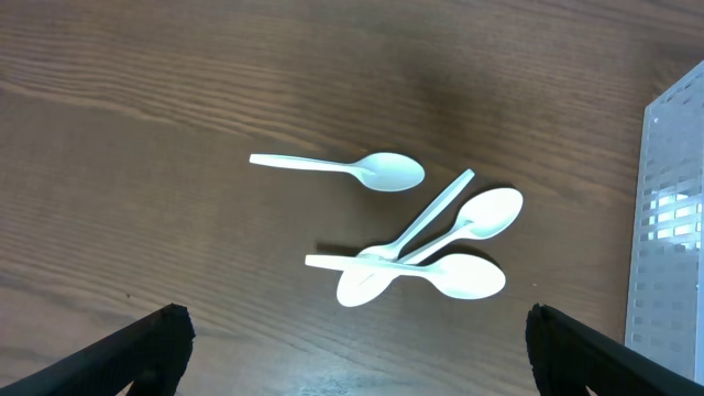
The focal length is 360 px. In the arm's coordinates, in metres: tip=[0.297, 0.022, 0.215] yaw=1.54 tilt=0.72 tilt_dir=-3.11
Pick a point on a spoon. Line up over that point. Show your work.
Spoon: at (387, 171)
Spot straight below the gripper: (366, 302)
Error right in the image ≈ 0.020 m
Error up in the image ≈ 0.118 m
Image right, in the arm's axes = (cos(yaw), sin(yaw)) = (cos(1.54), sin(1.54)) = (0.031, 1.000)
Image up, in the arm's axes = (-sin(yaw), cos(yaw)) = (-1.000, 0.031)
Move = error right × image right + error up × image up = 0.020 × (0.031, 1.000) + 0.118 × (-1.000, 0.031) = (-0.117, 0.024) m
New position = tip + move = (0.297, 0.022) + (-0.117, 0.024) = (0.180, 0.046) m
Length of the move = √((-0.117)² + 0.024²) = 0.119 m
Lined up before moving (within 0.02 m)? 0.119 ≥ 0.02, so no
